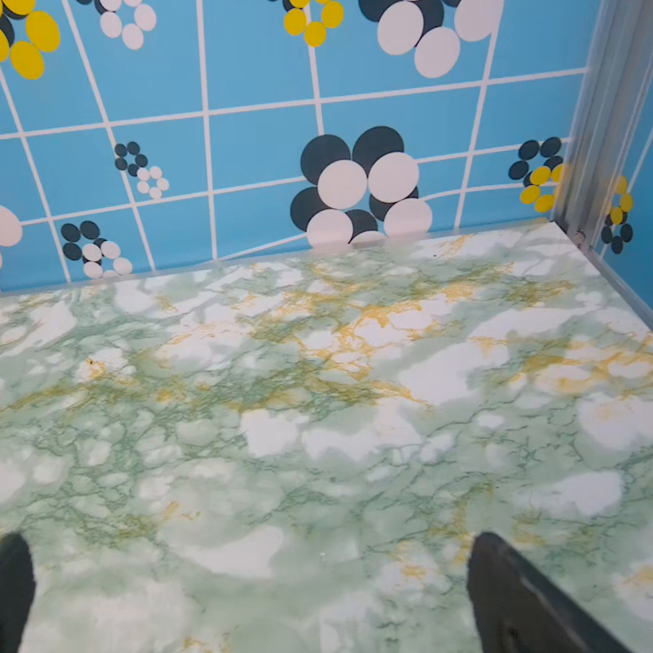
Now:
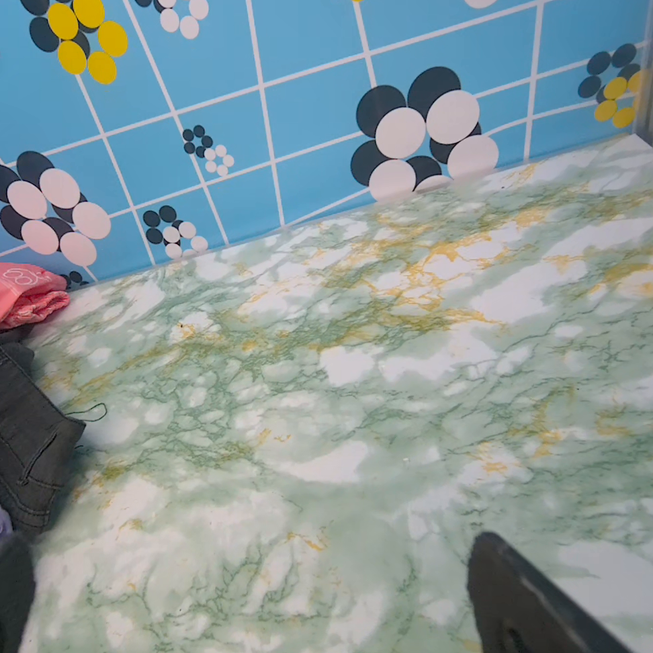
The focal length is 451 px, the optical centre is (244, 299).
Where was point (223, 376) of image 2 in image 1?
[131, 430]
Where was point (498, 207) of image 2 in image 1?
[429, 275]
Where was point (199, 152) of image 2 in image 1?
[131, 170]
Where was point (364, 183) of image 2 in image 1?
[302, 228]
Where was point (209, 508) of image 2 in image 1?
[97, 599]
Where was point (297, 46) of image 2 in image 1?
[247, 80]
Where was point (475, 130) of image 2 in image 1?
[413, 193]
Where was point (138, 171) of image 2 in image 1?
[60, 179]
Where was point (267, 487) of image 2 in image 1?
[167, 576]
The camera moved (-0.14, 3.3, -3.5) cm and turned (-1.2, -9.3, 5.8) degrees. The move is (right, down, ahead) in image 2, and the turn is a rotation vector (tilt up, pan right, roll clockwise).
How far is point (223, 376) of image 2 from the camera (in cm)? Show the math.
Same point in image 1: (131, 430)
Lens distortion: small, but non-square pixels can throw off triangulation
Depth ≈ 42.2 cm
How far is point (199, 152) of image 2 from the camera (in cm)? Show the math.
Same point in image 1: (131, 170)
Lens distortion: small, but non-square pixels can throw off triangulation
Depth ≈ 56.5 cm
